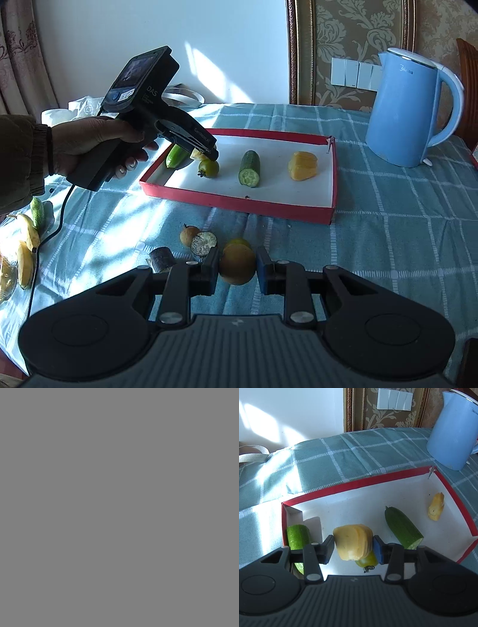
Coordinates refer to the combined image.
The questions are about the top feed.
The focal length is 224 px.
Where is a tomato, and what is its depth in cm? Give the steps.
Position in the image: (209, 168)
Edges: (198, 167), (218, 170)
Apparent size = √((218 − 198)² + (170 − 167)²) = 20 px
Physical size ≈ 3.5 cm
Depth = focal length × physical size / apparent size = 224 × 3.5 / 20 = 39.2 cm
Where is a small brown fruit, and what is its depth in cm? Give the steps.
Position in the image: (189, 234)
Edges: (182, 244), (193, 226)
Apparent size = √((193 − 182)² + (244 − 226)²) = 21 px
Physical size ≈ 2.7 cm
Depth = focal length × physical size / apparent size = 224 × 2.7 / 21 = 28.8 cm
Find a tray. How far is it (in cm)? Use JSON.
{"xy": [239, 203], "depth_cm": 31.2}
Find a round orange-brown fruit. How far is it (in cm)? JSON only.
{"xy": [237, 265], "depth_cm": 12.5}
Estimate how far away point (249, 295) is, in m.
0.240
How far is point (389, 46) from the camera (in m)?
0.434
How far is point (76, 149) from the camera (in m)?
0.195
